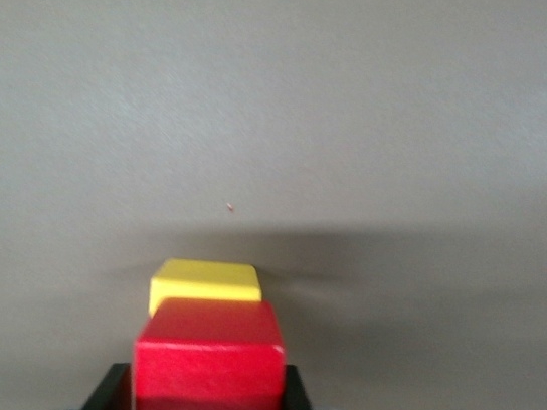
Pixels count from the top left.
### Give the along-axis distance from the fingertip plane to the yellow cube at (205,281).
14 mm

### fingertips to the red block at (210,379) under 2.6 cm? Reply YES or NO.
NO

